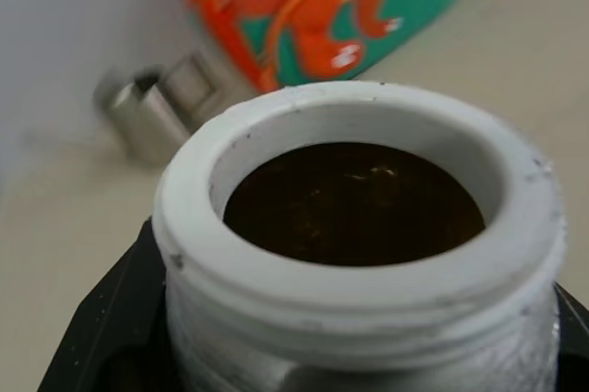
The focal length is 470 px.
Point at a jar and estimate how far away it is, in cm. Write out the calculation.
Pixel: (432, 351)
Edge pixels: (168, 270), (557, 270)
Size in pixels = 557 - 168 = 389 px
Actual size ≈ 4.9 cm
Distance = focal length × actual size / size in pixels = 470 × 4.9 / 389 = 5.9 cm
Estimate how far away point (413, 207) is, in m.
0.074
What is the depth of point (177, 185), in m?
0.062
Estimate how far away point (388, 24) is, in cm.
38.6
